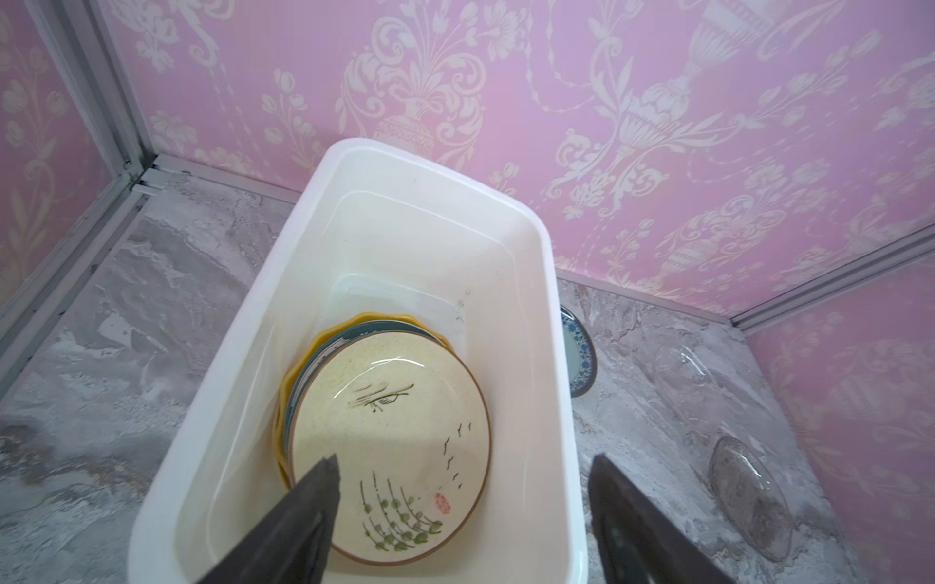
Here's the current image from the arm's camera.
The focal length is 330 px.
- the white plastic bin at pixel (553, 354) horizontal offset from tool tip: Right: 7 cm.
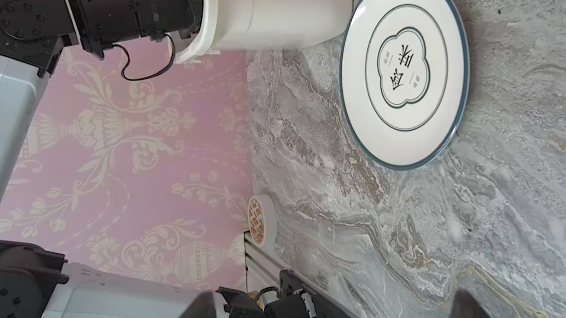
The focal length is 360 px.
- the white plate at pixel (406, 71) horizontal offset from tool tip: Right: 8 cm.
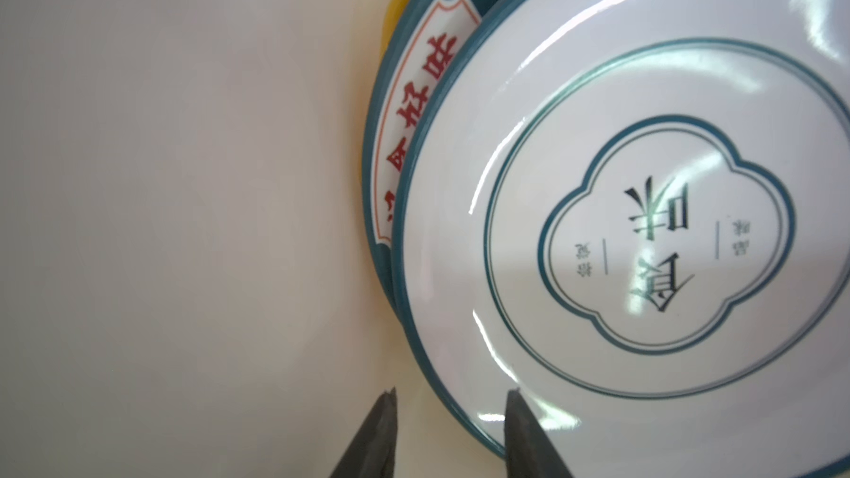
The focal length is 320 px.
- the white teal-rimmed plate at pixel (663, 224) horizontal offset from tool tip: Right: 8 cm.
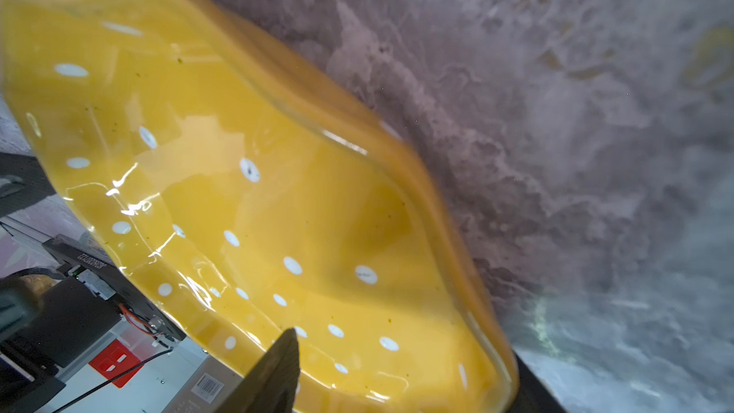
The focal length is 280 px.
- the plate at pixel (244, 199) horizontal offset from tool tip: Left: 5 cm.
